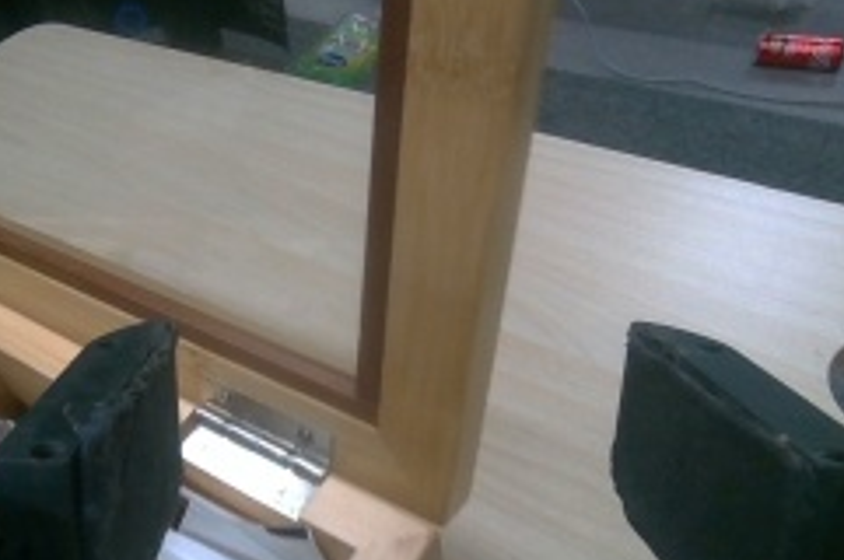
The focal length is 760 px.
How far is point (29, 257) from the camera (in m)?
0.208
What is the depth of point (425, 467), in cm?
15.3
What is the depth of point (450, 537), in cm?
23.2
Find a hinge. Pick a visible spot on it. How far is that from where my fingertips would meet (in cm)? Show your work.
Where the fingertips would meet: at (387, 377), depth ≈ 11.2 cm
Hinge: at (264, 449), depth ≈ 17.5 cm
Ahead = object depth − fingertip depth = 17.5 − 11.2 = 6.3 cm
Right of the fingertips ≈ -2.3 cm
Down from the fingertips ≈ 2.1 cm
Distance = √(ahead² + right² + down²) = √(6.3² + (-2.3)² + 2.1²) = 7.0 cm
